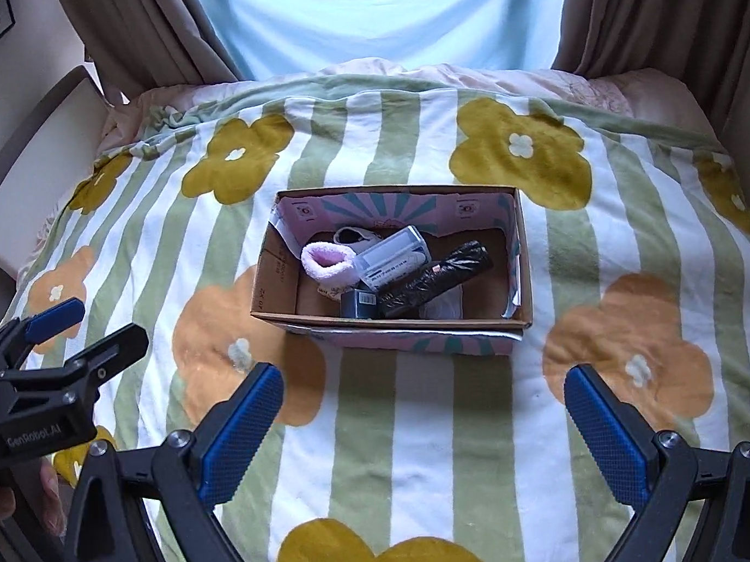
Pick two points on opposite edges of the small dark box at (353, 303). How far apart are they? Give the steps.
Real span ≈ 4.9 cm
Edges: (340, 303), (379, 303)
Apparent span = 379 − 340 = 39 px
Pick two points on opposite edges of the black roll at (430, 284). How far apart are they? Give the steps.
Real span ≈ 4.0 cm
Edges: (421, 268), (437, 296)
Apparent span = √((437 − 421)² + (296 − 268)²) = 32 px
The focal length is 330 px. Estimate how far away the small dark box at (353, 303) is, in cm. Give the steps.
Distance = focal length × real span / apparent span = 330 × 4.9 / 39 = 41.5 cm
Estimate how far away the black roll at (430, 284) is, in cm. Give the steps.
Distance = focal length × real span / apparent span = 330 × 4.0 / 32 = 41.2 cm
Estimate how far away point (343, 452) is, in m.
0.353
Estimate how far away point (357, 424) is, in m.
0.372
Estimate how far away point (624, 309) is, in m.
0.404
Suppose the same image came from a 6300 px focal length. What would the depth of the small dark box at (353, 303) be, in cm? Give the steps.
Distance = focal length × real span / apparent span = 6300 × 4.9 / 39 = 791.5 cm
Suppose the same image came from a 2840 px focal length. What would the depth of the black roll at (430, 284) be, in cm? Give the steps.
Distance = focal length × real span / apparent span = 2840 × 4.0 / 32 = 355.0 cm
